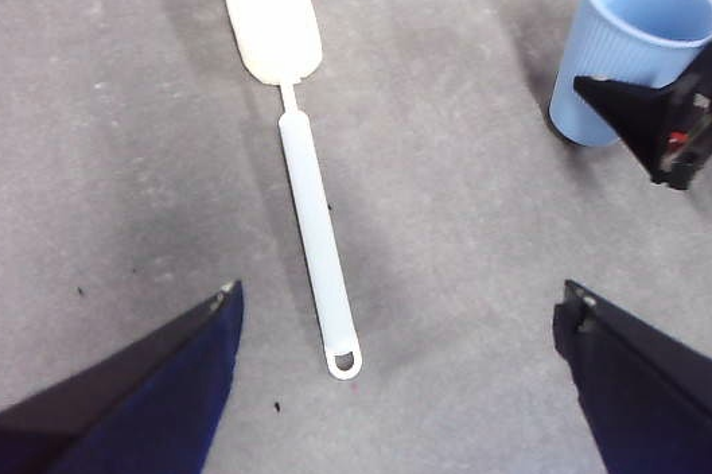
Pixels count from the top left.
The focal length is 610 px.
Q1. Please give the horizontal and the vertical move that line up the jaws with the cup at (627, 45). (Unit: m)
A1. 0.132 m right, 0.019 m up

Q2. How far must the end effector move forward until its tips are level with the cup at (627, 45)? (Unit: m)
A2. 0.261 m

Q3. whats the distance gripper tips -> the brush at (304, 166)
(Unit: m)
A3. 0.263 m

